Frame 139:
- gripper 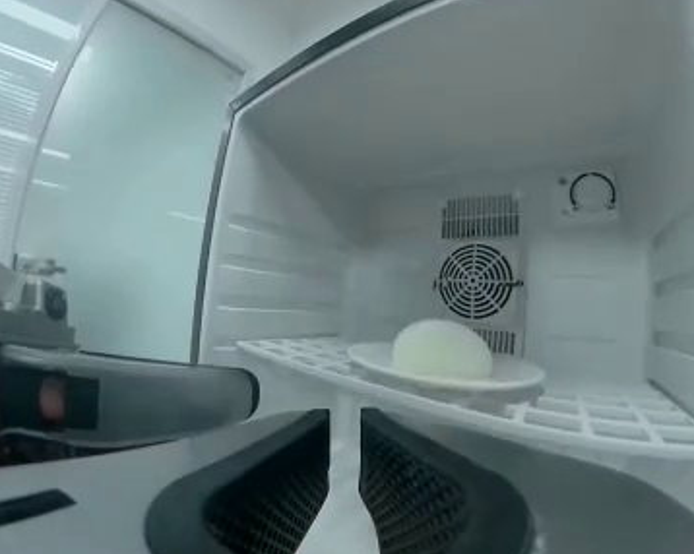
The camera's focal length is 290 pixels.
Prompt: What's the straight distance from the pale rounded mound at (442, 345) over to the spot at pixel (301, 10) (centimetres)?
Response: Approximately 252.0 cm

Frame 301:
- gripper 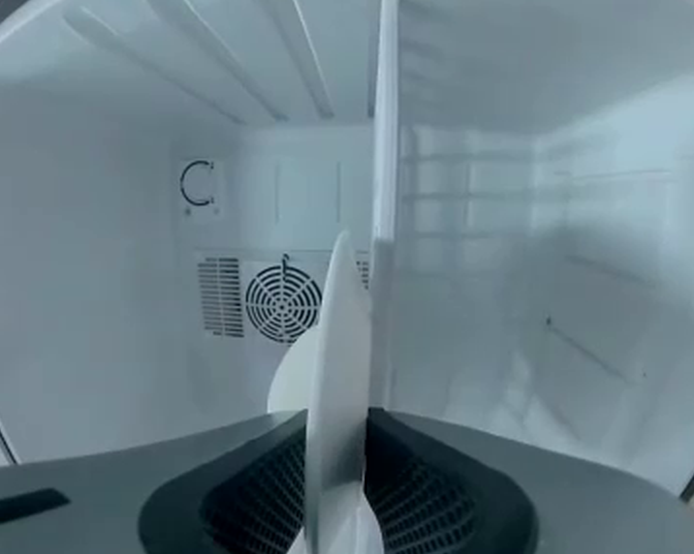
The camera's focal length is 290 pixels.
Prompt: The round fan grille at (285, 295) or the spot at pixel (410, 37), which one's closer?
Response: The spot at pixel (410, 37)

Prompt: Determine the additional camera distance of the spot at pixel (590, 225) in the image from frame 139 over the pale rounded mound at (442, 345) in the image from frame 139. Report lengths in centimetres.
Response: Approximately 4.2 cm

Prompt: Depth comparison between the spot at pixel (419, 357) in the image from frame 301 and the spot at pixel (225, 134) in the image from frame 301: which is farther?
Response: The spot at pixel (419, 357) in the image from frame 301

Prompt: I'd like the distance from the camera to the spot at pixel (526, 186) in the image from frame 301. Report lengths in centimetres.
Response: Approximately 24.4 cm

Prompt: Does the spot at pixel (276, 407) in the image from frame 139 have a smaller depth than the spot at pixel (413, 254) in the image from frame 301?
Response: No

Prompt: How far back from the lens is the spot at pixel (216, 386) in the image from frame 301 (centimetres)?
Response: Approximately 32.3 cm

